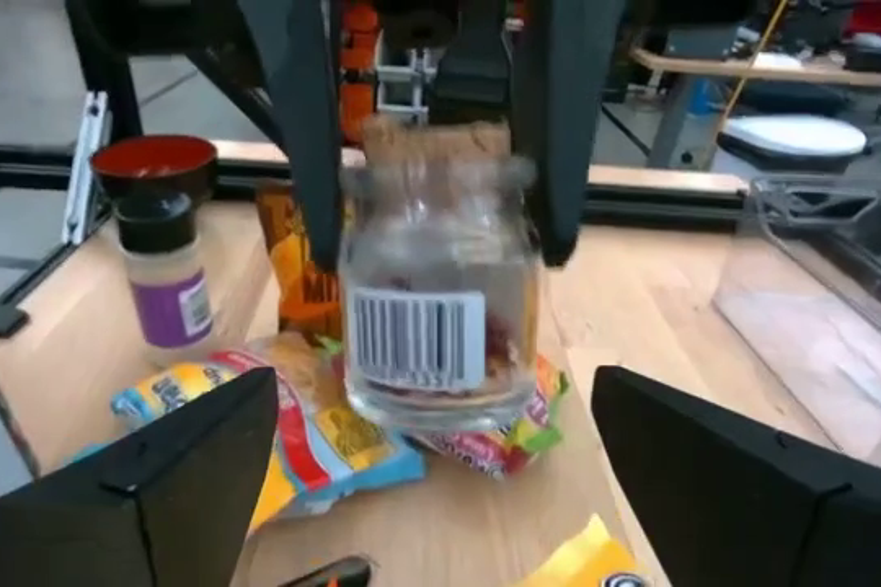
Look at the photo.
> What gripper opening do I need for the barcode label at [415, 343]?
Roughly 17 millimeters
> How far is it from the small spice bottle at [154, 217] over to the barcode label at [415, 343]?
Roughly 249 millimeters
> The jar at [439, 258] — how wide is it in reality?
Roughly 36 millimeters
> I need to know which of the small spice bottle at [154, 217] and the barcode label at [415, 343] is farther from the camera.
The small spice bottle
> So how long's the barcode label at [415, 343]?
Roughly 25 millimeters
